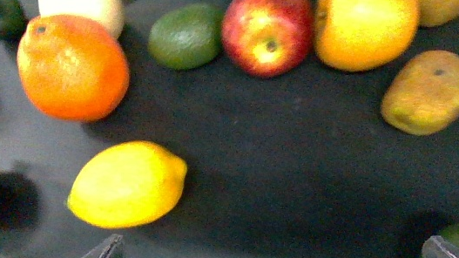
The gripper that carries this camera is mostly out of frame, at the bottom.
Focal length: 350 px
I need to know whether the lemon seen at (131, 183) is less than 5 in from the hand's fingertips. Nope
Report fingertip-to-orange seen at (73, 66) range. About 10.7 in.
